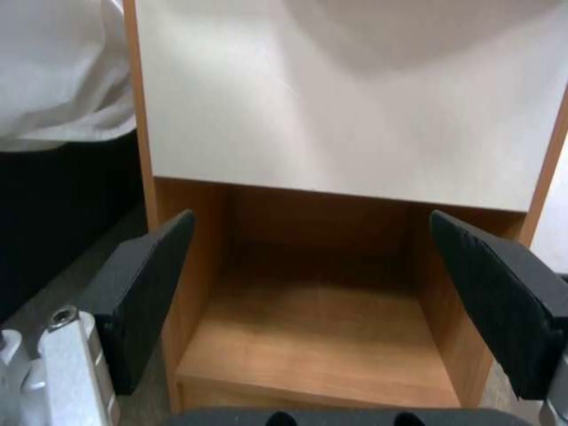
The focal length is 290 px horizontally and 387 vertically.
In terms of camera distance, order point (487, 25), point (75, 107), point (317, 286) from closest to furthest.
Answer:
point (487, 25) < point (75, 107) < point (317, 286)

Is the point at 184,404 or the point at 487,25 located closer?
the point at 487,25

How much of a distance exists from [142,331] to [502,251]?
11.0 centimetres

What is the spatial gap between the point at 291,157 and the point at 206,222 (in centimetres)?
23.0

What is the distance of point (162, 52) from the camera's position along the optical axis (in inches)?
9.56

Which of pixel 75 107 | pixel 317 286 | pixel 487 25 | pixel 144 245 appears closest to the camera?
pixel 144 245

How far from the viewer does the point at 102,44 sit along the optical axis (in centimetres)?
29.2

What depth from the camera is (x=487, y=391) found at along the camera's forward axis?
1.522 feet

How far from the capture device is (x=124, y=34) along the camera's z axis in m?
0.32

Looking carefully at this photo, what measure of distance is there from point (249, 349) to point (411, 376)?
226 millimetres

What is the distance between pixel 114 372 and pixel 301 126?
0.20 meters

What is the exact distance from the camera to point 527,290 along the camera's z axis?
0.243 ft

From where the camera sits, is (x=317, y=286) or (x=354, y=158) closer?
(x=354, y=158)

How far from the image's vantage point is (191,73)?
0.804 ft

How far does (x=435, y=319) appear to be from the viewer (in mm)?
443

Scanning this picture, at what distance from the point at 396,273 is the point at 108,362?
1.833 feet

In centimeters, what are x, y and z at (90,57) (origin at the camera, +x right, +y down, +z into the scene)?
(-19.0, -11.2, 27.8)

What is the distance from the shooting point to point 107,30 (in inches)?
11.72

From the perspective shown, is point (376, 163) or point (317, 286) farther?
point (317, 286)

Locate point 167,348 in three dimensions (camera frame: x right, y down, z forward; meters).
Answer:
(-0.150, 0.132, 0.366)

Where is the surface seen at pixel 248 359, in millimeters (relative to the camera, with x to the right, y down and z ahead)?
(-51, 155, 400)

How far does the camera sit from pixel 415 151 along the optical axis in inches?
9.83

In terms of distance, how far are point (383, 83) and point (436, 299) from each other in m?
0.32
